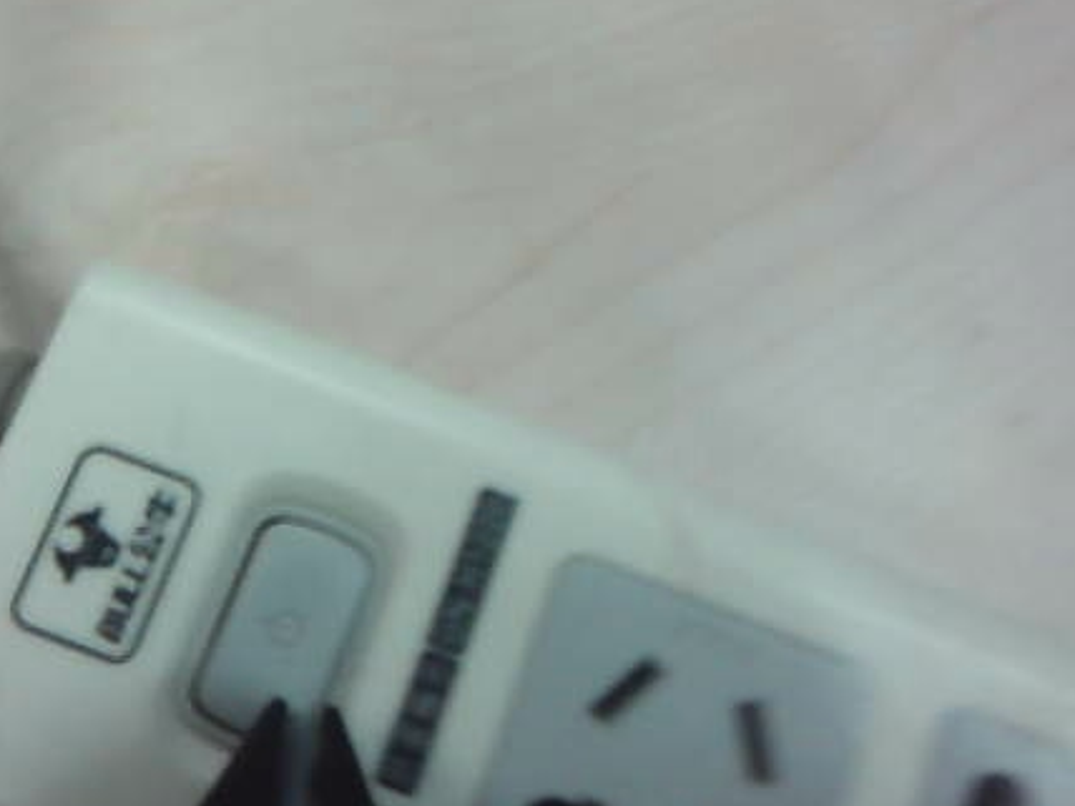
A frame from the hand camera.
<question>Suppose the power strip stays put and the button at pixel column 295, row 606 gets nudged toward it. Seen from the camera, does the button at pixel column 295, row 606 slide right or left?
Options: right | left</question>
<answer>right</answer>
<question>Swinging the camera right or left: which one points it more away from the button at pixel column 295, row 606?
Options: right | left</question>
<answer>right</answer>
